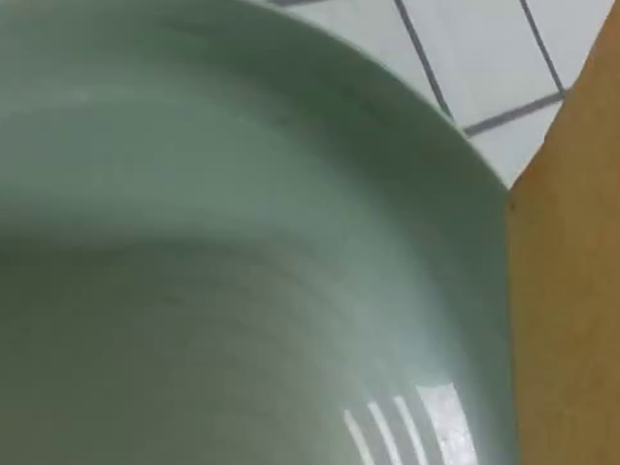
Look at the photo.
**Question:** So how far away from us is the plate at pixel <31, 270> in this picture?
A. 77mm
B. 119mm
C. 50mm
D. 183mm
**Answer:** D

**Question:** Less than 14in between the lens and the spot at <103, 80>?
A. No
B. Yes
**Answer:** B

